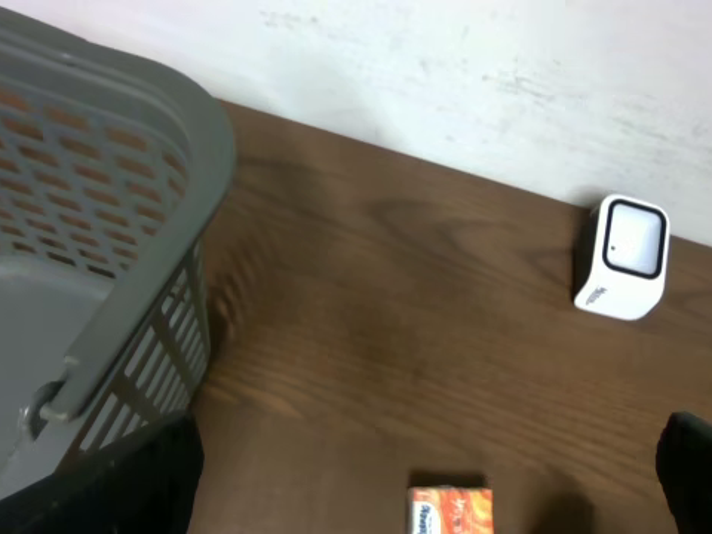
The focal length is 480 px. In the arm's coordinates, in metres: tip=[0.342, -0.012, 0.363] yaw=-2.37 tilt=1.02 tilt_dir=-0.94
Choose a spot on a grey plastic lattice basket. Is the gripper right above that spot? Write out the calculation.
Grey plastic lattice basket: at (77, 380)
Going straight down, the gripper lands at: (320, 529)
Error right in the picture ≈ -0.109 m
Error up in the picture ≈ 0.036 m
Picture right, in the arm's axes = (cos(yaw), sin(yaw)) = (cos(-2.37), sin(-2.37)) = (-0.717, -0.697)
Picture up, in the arm's axes = (-sin(yaw), cos(yaw)) = (0.697, -0.717)
Move = error right · picture right + error up · picture up = -0.109 · (-0.717, -0.697) + 0.036 · (0.697, -0.717) = (0.103, 0.050) m
Target = tip + move = (0.342, -0.012) + (0.103, 0.050) = (0.445, 0.038) m
Length of the move = √(0.103² + 0.050²) = 0.114 m
Lined up (within 0.02 m)? 0.114 ≥ 0.02, so no
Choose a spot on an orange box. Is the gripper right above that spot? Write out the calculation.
Orange box: at (450, 511)
Going straight down, the gripper lands at: (320, 529)
Error right in the picture ≈ 0.104 m
Error up in the picture ≈ 0.016 m
Picture right, in the arm's axes = (cos(yaw), sin(yaw)) = (cos(-2.37), sin(-2.37)) = (-0.717, -0.697)
Picture up, in the arm's axes = (-sin(yaw), cos(yaw)) = (0.697, -0.717)
Move = error right · picture right + error up · picture up = 0.104 · (-0.717, -0.697) + 0.016 · (0.697, -0.717) = (-0.063, -0.084) m
Target = tip + move = (0.342, -0.012) + (-0.063, -0.084) = (0.279, -0.096) m
Length of the move = √((-0.063)² + (-0.084)²) = 0.105 m
Lined up (within 0.02 m)? 0.105 ≥ 0.02, so no
